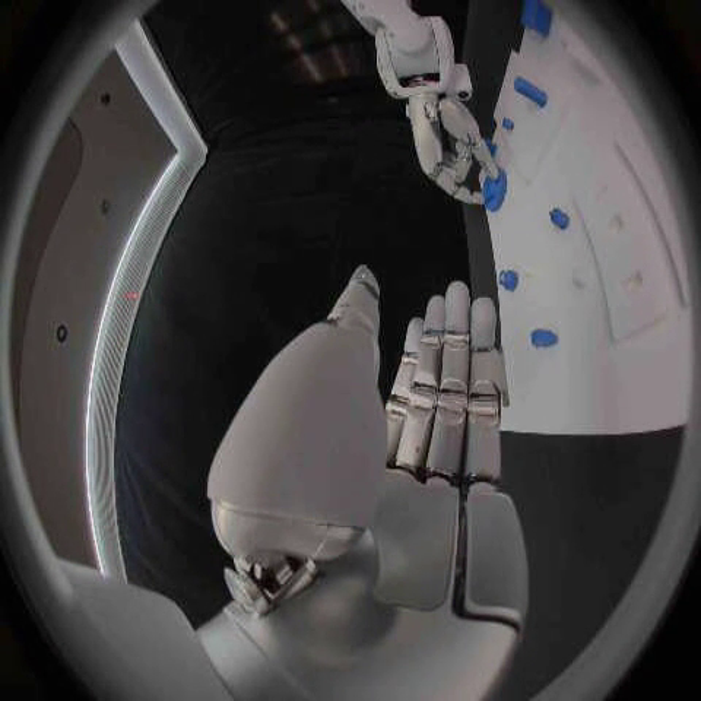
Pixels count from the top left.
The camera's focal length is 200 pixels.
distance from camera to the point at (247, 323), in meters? Around 0.76 meters.
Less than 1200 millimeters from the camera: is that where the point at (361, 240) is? Yes.
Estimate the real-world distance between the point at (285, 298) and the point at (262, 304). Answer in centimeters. Around 11 centimeters.
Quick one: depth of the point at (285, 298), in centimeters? Around 78 centimeters.
